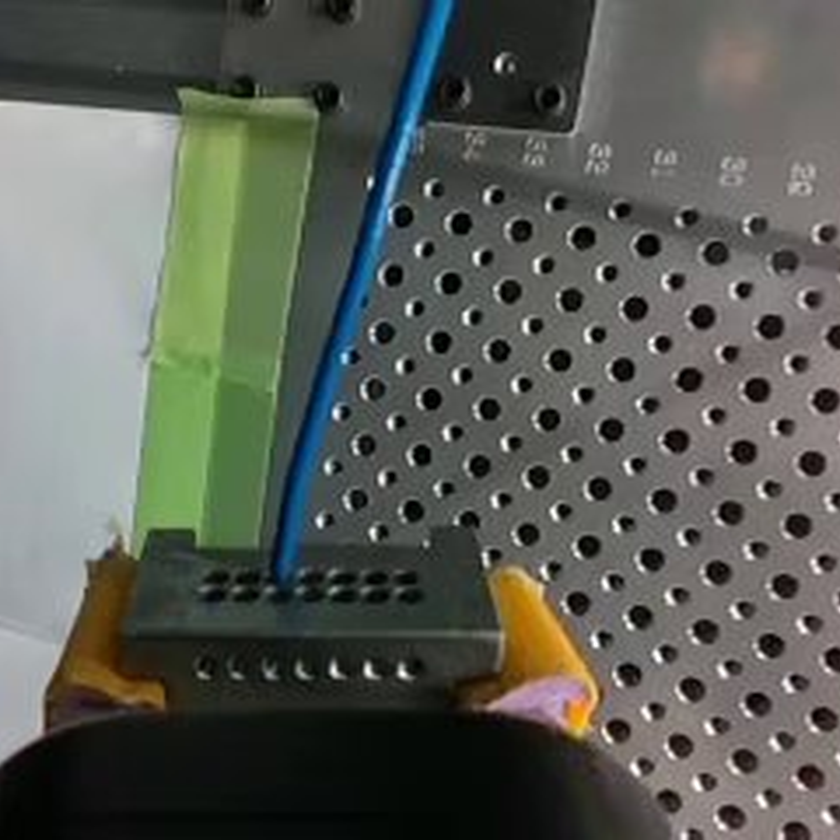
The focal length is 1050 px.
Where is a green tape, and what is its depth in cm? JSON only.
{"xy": [246, 148], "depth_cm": 37.1}
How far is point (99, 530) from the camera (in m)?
0.406
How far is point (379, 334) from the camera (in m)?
0.369
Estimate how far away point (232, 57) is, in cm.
36.7
